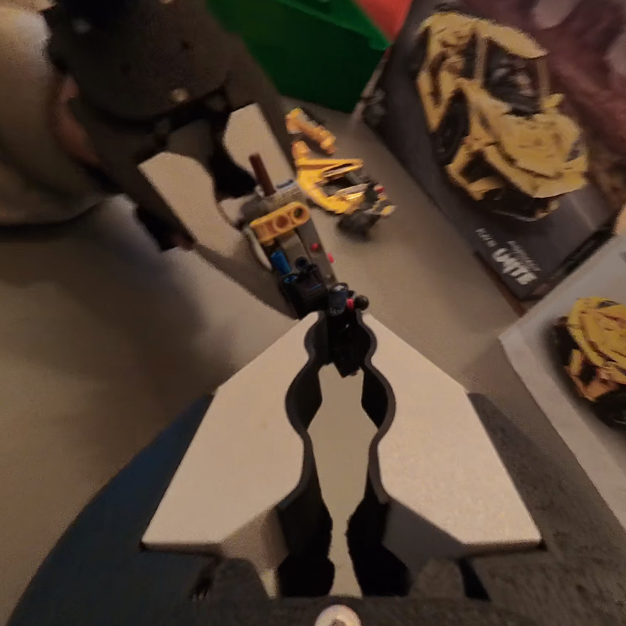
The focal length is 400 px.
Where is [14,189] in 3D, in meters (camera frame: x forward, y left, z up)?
(0.266, 0.178, 0.070)

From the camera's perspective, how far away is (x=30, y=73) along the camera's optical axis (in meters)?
0.234

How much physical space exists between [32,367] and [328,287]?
0.587 ft

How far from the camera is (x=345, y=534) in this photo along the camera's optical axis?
0.699 feet

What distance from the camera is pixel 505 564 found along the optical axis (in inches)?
2.12

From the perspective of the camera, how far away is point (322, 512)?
0.216m

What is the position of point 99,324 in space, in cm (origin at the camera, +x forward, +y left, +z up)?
(25.6, 13.0, -1.0)

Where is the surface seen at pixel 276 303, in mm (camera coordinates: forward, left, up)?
(217, 18, 2)

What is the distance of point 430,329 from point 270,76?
411mm

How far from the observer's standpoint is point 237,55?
0.705ft

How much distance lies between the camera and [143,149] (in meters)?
0.199

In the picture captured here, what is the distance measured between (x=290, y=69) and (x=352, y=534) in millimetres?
563

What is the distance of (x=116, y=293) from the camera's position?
27.7 centimetres

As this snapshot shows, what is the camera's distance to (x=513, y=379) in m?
0.356

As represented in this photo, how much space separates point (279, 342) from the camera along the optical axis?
0.115m
